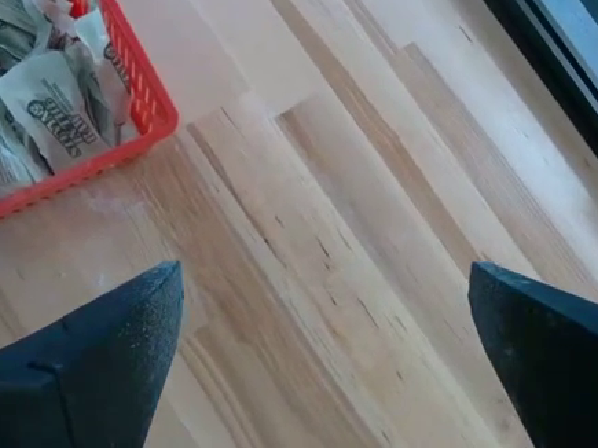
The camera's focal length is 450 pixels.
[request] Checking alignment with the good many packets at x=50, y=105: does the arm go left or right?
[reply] left
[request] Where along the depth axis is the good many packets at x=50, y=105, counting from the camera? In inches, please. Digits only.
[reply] 8.1
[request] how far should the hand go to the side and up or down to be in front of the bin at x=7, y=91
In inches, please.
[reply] 5.3 left and 1.3 up
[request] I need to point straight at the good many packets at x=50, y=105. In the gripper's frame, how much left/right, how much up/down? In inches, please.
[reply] 4.8 left and 1.0 up
